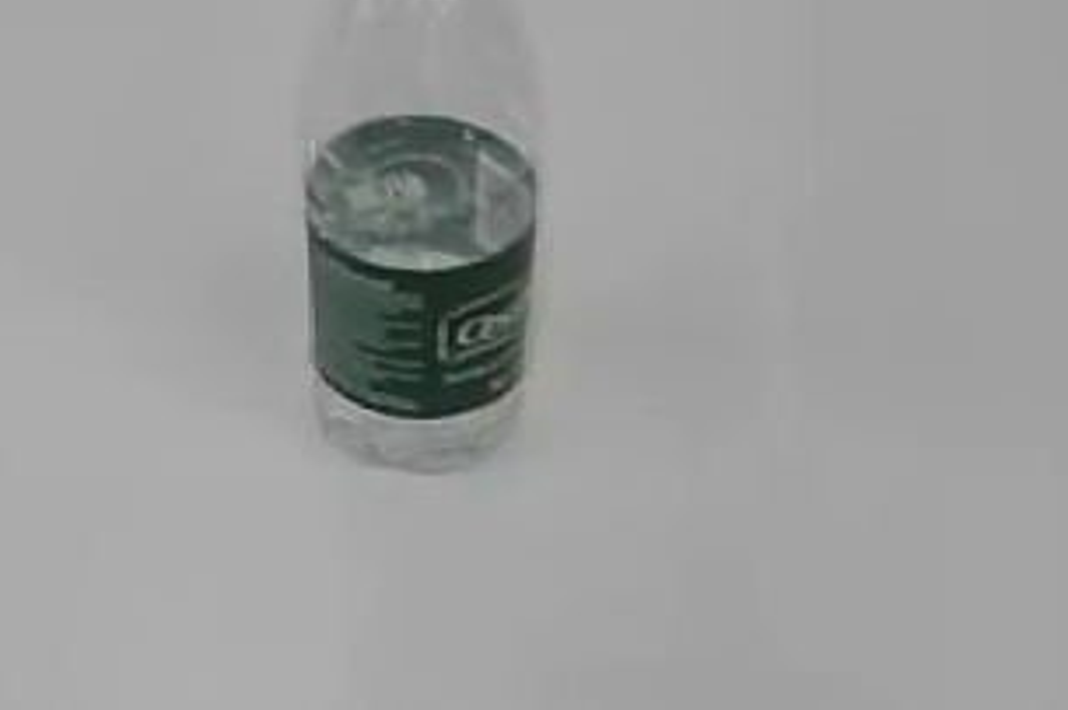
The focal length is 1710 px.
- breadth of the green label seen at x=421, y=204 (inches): 2.1
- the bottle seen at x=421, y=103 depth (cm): 38.4
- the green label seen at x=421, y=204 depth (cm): 39.8
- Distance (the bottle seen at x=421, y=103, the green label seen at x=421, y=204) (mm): 24
